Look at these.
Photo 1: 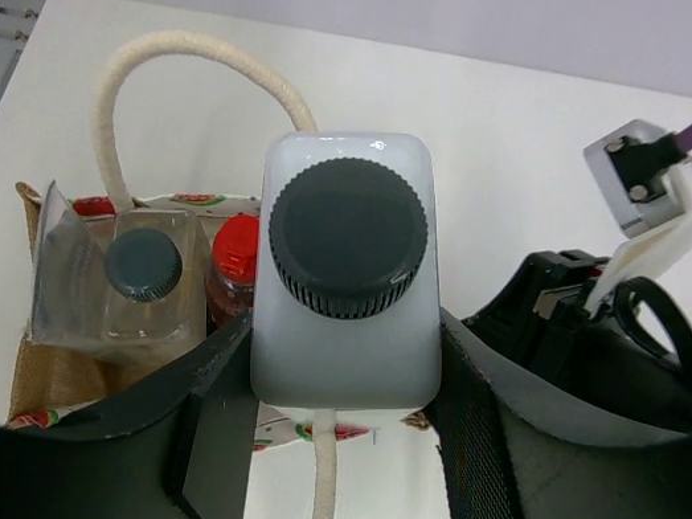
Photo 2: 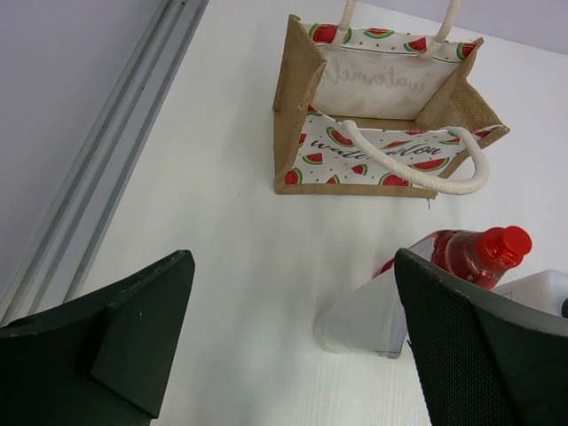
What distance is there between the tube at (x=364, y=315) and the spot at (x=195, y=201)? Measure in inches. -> 10 inches
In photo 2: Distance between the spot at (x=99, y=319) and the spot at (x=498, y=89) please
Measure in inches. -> 27 inches
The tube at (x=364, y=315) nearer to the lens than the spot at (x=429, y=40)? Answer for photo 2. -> Yes
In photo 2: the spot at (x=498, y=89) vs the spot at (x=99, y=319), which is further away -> The spot at (x=498, y=89)
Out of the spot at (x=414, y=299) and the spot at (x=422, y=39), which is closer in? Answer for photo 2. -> The spot at (x=414, y=299)
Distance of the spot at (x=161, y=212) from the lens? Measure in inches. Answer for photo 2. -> 16 inches
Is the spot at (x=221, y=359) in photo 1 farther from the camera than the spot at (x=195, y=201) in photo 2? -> No
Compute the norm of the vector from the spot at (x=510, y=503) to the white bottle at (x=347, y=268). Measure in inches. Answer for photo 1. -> 2 inches
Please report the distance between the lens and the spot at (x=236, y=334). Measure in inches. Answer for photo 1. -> 5 inches
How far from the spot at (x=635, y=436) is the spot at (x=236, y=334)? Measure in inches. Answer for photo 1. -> 3 inches
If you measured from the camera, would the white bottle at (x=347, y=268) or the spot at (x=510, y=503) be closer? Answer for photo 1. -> The spot at (x=510, y=503)
